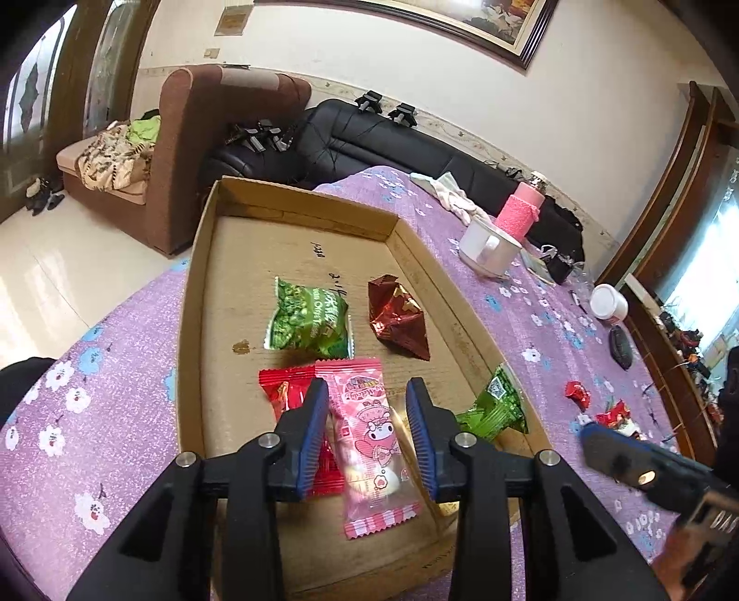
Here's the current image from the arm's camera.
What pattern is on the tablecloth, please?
The purple tablecloth has a pattern of white and blue flowers.
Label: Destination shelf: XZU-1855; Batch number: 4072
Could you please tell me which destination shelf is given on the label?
XZU-1855
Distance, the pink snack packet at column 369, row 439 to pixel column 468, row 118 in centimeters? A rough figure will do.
179 cm
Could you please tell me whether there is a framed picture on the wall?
Yes, there is.
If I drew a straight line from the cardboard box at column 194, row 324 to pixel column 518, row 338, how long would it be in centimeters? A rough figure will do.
33 cm
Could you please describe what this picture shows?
A gripper reaches over an open cardboard box holding colourful wrapped snacks, on a table with a purple floral cloth in a room with sofas.
